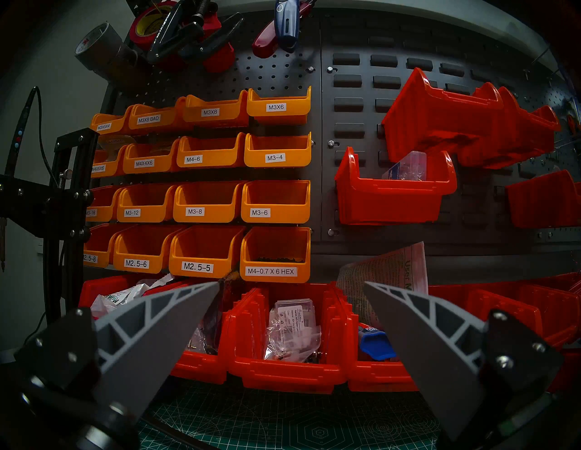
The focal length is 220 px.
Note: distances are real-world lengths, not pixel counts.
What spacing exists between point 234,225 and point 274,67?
31.3cm

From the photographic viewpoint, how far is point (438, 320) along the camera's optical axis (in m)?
0.071

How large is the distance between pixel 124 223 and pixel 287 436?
397mm

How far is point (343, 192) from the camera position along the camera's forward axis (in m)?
0.292

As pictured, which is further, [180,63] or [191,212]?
[180,63]

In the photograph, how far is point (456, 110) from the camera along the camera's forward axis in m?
0.205

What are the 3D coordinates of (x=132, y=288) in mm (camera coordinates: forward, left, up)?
(257, 200, -80)

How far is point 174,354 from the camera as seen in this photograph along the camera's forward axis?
0.077 meters

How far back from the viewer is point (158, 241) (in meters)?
0.351

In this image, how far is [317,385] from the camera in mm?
170

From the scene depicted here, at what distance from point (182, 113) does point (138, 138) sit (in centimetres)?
13.3

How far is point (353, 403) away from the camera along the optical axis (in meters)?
0.262

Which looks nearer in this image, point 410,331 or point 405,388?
point 410,331

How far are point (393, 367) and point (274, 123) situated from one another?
1.149 ft

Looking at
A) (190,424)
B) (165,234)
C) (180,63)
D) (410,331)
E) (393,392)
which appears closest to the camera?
(410,331)

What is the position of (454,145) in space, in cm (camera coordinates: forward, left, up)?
(25.5, -21.2, 10.3)

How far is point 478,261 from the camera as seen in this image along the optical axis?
1.097 ft

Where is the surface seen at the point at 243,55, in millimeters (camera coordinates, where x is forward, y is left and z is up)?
(399, 92, 341)

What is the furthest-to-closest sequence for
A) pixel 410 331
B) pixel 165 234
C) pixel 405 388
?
pixel 165 234, pixel 405 388, pixel 410 331

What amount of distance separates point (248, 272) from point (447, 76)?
1.679 ft

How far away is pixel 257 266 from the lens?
0.929 feet

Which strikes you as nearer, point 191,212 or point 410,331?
point 410,331

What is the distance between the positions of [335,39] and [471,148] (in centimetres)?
32.5
